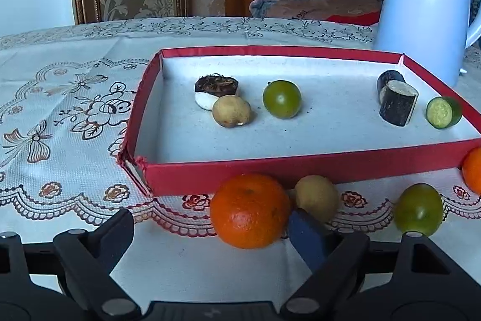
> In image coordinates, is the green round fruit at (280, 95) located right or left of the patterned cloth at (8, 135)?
right
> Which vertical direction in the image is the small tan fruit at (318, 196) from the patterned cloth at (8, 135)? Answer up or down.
down
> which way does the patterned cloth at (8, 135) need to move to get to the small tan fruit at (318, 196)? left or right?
right
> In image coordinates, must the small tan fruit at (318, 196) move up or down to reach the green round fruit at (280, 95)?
up
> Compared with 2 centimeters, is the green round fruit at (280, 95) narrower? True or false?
false
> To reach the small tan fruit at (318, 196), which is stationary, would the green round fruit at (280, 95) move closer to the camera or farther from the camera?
closer
